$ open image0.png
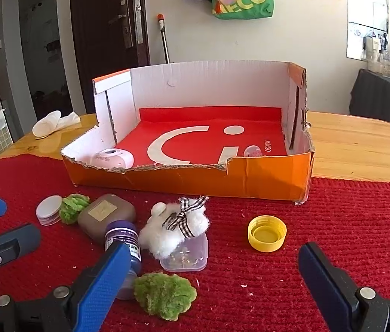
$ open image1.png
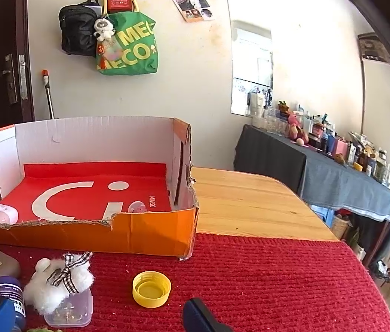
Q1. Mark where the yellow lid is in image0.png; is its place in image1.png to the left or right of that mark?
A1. left

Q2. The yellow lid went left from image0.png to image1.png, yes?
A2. yes

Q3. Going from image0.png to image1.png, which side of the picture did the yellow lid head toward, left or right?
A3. left

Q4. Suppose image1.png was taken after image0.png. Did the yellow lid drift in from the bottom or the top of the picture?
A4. the top

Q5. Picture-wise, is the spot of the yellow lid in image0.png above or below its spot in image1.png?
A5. above

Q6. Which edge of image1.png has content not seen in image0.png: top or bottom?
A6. top

